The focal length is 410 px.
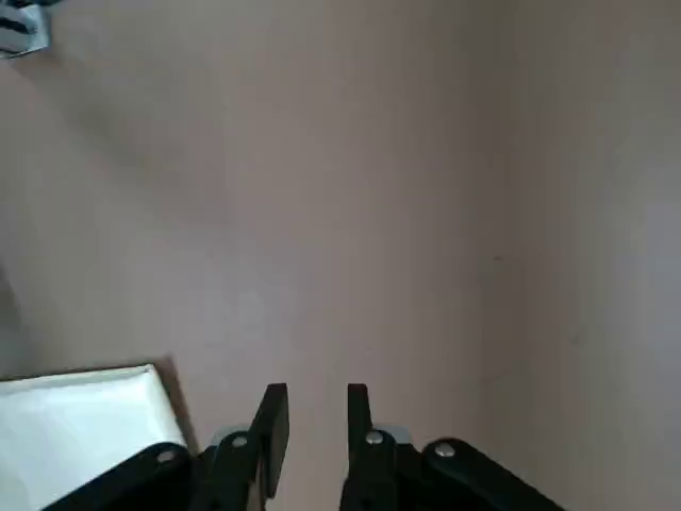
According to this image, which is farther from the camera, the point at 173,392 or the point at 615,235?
the point at 173,392

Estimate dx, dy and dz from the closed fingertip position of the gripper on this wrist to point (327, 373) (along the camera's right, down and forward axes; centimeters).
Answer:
(-0.7, 6.5, 27.0)

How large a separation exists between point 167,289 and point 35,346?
0.751 ft

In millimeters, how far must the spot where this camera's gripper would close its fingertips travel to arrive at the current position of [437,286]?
243

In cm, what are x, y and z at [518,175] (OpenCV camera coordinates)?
(14.6, -6.8, 33.8)

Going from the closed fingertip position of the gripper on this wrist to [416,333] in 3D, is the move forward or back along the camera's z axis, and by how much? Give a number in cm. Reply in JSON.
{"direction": "forward", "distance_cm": 23.7}

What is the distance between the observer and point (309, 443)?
0.451 meters

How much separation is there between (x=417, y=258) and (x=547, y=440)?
0.700ft

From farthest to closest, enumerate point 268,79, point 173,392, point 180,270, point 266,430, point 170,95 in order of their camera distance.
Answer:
point 173,392 → point 180,270 → point 170,95 → point 268,79 → point 266,430

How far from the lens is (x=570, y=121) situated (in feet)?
1.051

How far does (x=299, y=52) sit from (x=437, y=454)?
13.70 inches

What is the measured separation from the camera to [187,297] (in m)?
0.445

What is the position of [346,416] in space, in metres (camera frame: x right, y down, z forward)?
(0.005, 0.168, 0.433)

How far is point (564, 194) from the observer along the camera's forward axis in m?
0.333

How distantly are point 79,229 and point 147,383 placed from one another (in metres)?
0.193

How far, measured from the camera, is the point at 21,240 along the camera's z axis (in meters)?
0.484

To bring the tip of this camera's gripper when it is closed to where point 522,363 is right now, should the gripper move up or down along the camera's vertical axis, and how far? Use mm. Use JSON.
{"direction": "down", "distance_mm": 42}

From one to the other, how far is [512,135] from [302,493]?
0.435 meters

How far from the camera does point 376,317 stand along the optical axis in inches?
15.69

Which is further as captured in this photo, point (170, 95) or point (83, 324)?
point (83, 324)

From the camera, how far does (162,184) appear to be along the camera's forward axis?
16.54 inches

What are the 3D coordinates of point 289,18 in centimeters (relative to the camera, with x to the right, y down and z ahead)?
(-4.5, -20.6, 35.3)

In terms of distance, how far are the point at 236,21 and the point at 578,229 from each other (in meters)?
0.345

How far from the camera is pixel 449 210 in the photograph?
0.358 metres

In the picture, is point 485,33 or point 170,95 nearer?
point 485,33

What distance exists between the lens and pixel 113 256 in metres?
0.456

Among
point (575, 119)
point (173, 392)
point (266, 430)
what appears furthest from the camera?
point (173, 392)
